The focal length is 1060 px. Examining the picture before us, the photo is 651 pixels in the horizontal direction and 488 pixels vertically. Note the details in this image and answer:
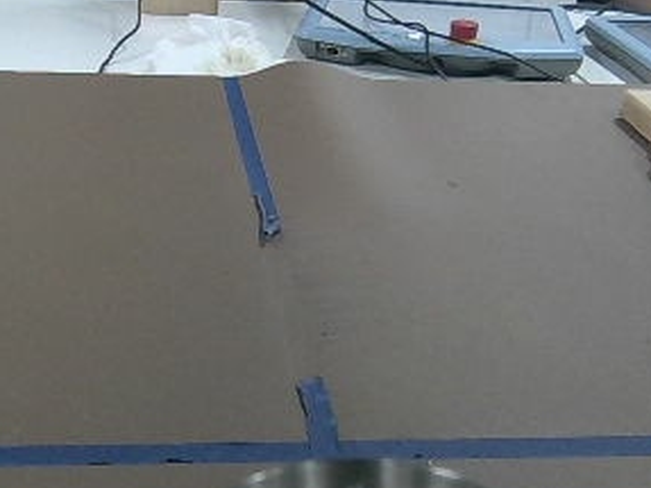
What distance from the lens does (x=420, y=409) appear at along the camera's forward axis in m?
0.36

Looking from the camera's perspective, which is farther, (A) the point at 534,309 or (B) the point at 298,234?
(B) the point at 298,234

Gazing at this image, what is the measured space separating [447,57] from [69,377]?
79.5 cm

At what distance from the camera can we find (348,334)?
0.40 meters

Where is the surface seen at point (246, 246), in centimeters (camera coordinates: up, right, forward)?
(-0.1, -3.5, 46.2)

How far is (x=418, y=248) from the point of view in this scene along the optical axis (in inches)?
18.63

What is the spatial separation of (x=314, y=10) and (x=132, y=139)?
2.194ft

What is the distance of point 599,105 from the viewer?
68.5cm

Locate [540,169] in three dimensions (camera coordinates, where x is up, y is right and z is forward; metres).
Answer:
(0.040, 0.115, 0.577)

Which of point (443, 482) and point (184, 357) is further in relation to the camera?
point (184, 357)

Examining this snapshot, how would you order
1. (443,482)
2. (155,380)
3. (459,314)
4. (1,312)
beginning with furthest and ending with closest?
(459,314) > (1,312) > (155,380) > (443,482)

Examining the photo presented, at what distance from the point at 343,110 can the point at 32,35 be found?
610mm

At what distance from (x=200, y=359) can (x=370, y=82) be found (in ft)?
1.16

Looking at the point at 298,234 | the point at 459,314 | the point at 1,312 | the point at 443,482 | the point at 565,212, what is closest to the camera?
the point at 443,482

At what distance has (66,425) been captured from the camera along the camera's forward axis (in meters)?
0.33

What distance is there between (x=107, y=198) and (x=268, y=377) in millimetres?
168

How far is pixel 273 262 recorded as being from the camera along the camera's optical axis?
450 millimetres

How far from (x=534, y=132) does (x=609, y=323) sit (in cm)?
22.9

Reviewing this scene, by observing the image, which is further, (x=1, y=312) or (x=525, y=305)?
(x=525, y=305)

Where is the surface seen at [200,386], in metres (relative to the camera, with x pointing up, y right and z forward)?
(-0.049, -0.043, 0.359)

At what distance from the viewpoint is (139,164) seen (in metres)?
0.54

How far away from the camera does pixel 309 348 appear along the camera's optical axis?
38.9 centimetres

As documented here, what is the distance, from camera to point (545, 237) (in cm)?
49.7
